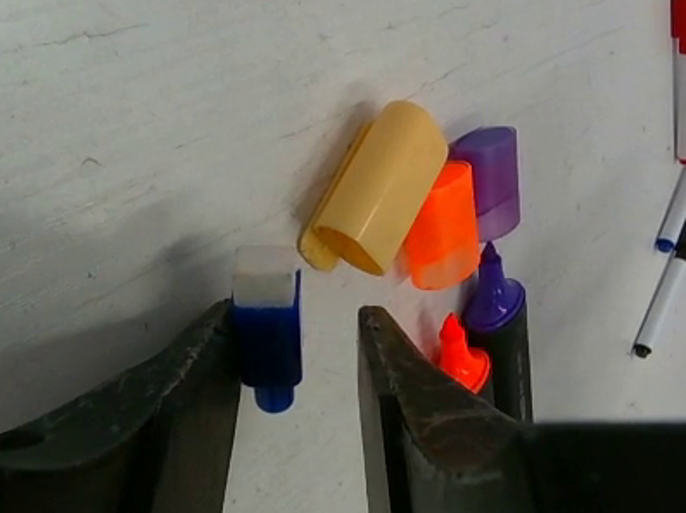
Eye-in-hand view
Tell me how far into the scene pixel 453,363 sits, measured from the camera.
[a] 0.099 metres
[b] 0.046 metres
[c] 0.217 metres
[c]
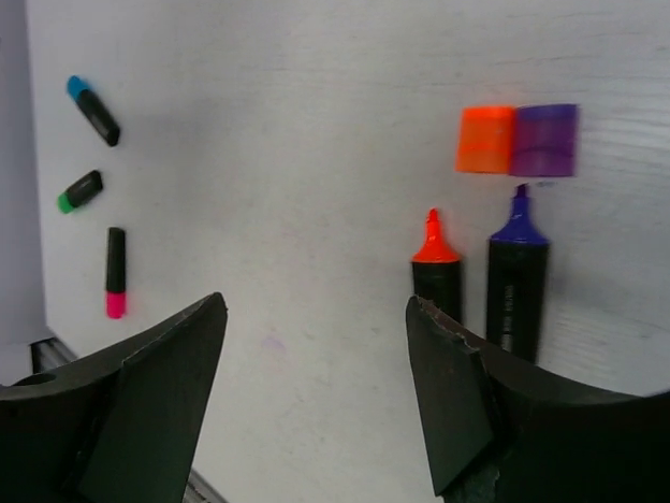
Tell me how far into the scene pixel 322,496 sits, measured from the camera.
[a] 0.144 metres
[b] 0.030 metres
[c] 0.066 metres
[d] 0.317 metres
[d]
